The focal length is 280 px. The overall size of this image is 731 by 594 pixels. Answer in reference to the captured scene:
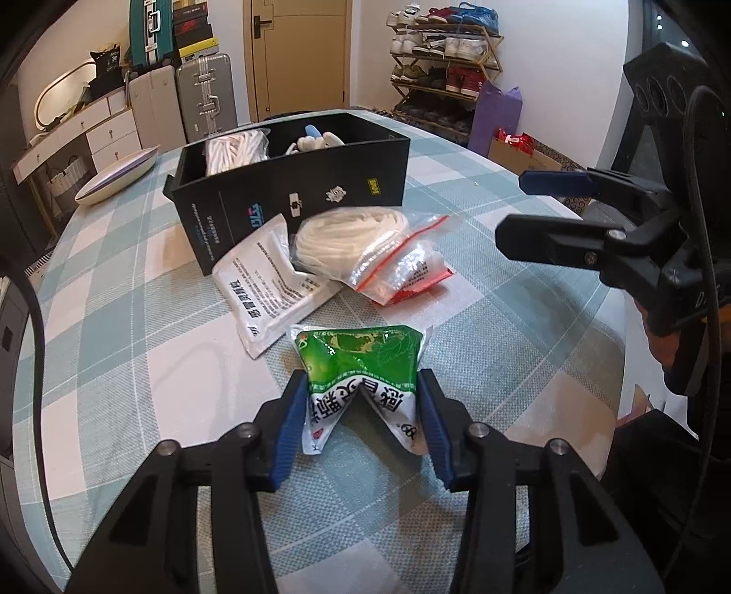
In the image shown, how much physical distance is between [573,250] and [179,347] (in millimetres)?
207

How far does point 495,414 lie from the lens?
130mm

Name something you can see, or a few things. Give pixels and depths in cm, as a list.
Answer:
- open black box [297,188]: 17.8 cm
- red-edged zip bag [407,270]: 12.7 cm
- white printed pouch [270,283]: 17.3 cm

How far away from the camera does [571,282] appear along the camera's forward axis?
0.661 feet

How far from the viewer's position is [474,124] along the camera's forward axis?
3.688 ft

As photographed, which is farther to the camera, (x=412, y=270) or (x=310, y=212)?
(x=310, y=212)

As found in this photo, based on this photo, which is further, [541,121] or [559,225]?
[541,121]

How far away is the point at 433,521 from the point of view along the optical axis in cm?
9.5

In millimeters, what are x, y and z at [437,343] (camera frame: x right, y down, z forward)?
(43, 23, 159)

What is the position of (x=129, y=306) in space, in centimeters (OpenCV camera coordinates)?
(-18.4, 0.2, 16.4)

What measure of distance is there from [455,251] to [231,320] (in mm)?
175

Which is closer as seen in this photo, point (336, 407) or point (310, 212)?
point (336, 407)

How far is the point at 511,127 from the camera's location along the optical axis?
1.107m

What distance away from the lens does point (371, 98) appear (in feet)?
6.451

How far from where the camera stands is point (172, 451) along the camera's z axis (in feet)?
0.194

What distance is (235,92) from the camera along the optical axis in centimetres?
156.2

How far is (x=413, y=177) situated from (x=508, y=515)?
328 millimetres

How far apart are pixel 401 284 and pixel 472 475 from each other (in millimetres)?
85
